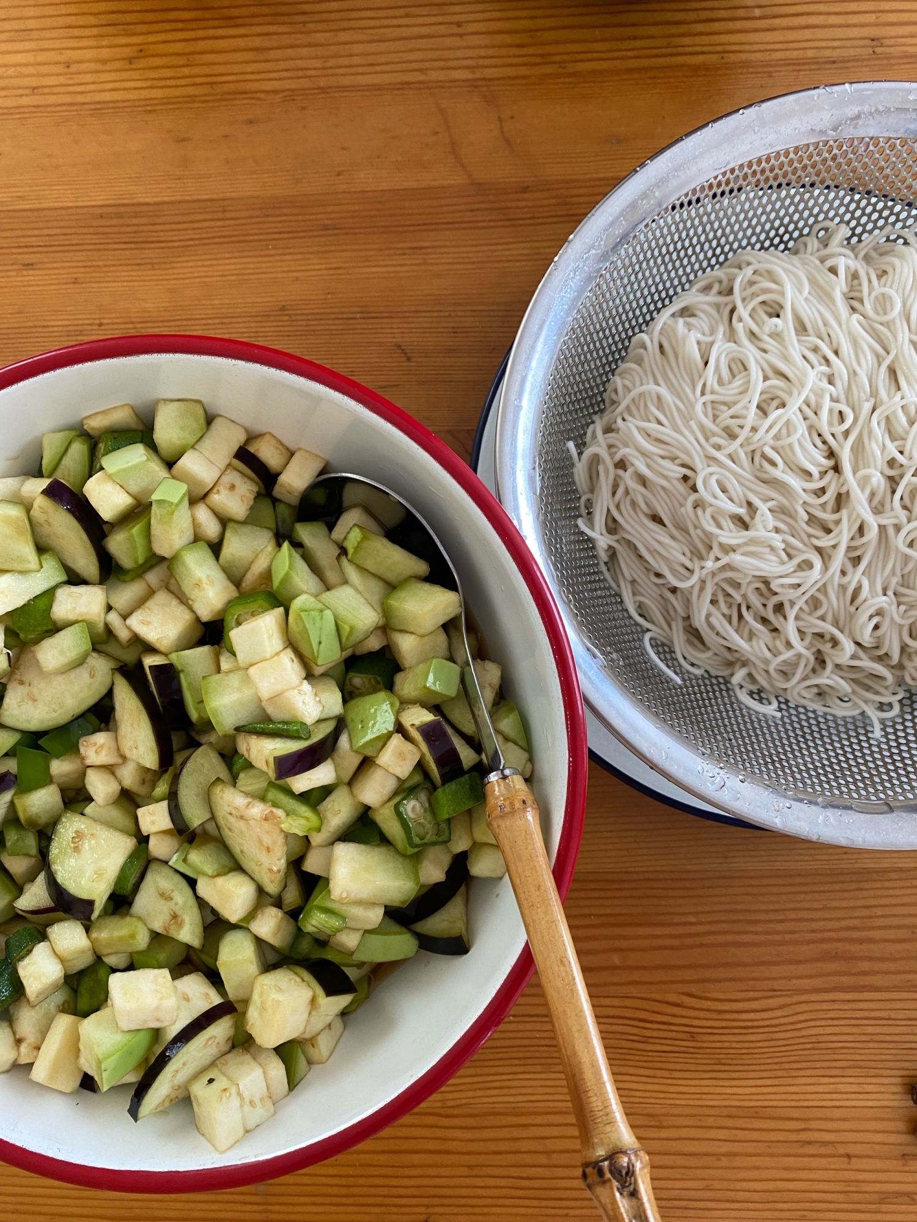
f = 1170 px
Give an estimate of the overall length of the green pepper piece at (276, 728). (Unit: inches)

0.9 inches

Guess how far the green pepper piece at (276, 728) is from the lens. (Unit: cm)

35.9 centimetres

